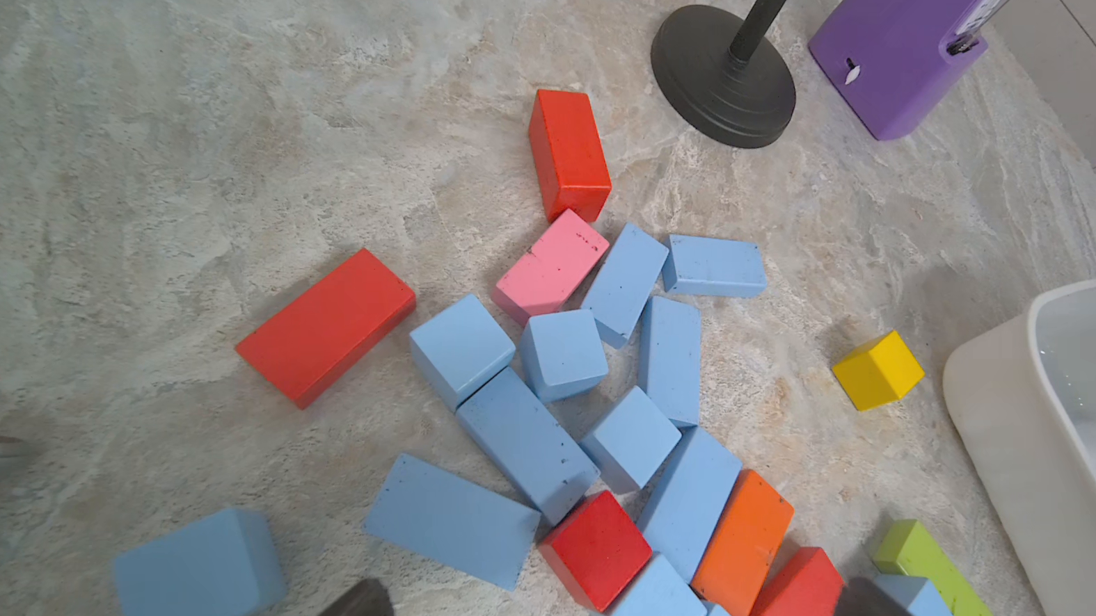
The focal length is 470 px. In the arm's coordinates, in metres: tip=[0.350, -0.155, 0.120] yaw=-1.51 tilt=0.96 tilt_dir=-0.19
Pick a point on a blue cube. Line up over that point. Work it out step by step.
Blue cube: at (461, 341)
Spot straight below the gripper: (527, 580)
Error right in the image ≈ -0.037 m
Error up in the image ≈ 0.077 m
Image right, in the arm's axes = (cos(yaw), sin(yaw)) = (cos(-1.51), sin(-1.51)) = (0.061, -0.998)
Image up, in the arm's axes = (-sin(yaw), cos(yaw)) = (0.998, 0.061)
Move = error right × image right + error up × image up = -0.037 × (0.061, -0.998) + 0.077 × (0.998, 0.061) = (0.075, 0.042) m
Goal = tip + move = (0.350, -0.155) + (0.075, 0.042) = (0.425, -0.113) m
Length of the move = √(0.075² + 0.042²) = 0.086 m
Lined up to begin with (within 0.02 m)? 0.086 ≥ 0.02, so no
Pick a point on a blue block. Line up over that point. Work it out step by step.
Blue block: at (196, 579)
Spot straight below the gripper: (527, 580)
Error right in the image ≈ -0.098 m
Error up in the image ≈ 0.001 m
Image right, in the arm's axes = (cos(yaw), sin(yaw)) = (cos(-1.51), sin(-1.51)) = (0.061, -0.998)
Image up, in the arm's axes = (-sin(yaw), cos(yaw)) = (0.998, 0.061)
Move = error right × image right + error up × image up = -0.098 × (0.061, -0.998) + 0.001 × (0.998, 0.061) = (-0.005, 0.098) m
Goal = tip + move = (0.350, -0.155) + (-0.005, 0.098) = (0.345, -0.057) m
Length of the move = √((-0.005)² + 0.098²) = 0.098 m
Lined up to begin with (within 0.02 m)? 0.098 ≥ 0.02, so no
